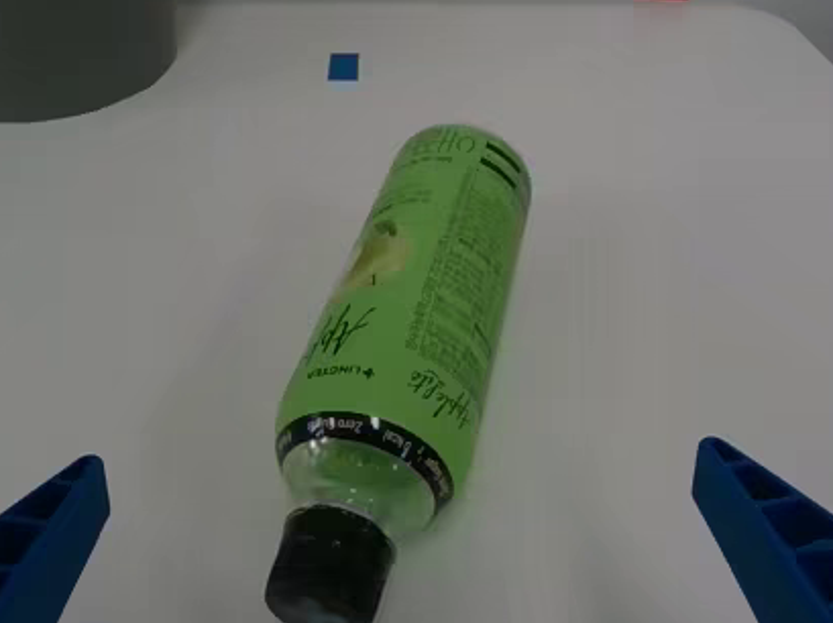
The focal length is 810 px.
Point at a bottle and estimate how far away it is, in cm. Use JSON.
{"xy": [385, 408], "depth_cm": 22.7}
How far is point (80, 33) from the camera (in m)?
0.436
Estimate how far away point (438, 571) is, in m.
0.251
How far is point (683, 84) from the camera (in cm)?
50.9
